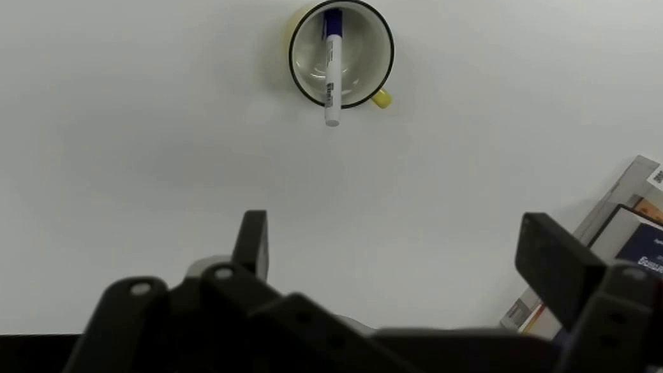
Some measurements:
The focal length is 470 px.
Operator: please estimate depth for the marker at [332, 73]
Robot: 0.426 m
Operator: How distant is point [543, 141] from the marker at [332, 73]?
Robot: 0.318 m
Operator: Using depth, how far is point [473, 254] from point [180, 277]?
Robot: 0.386 m
